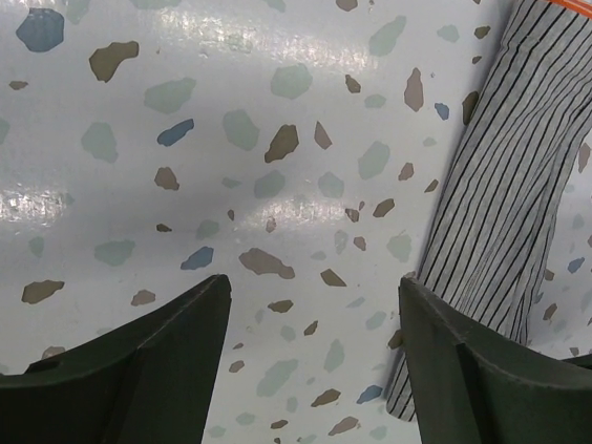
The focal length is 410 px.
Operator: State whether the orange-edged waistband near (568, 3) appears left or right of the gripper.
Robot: right
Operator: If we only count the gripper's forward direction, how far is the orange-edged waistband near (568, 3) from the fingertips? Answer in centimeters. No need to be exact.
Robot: approximately 14 centimeters
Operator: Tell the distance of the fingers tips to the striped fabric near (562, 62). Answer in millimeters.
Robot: approximately 199 millimeters
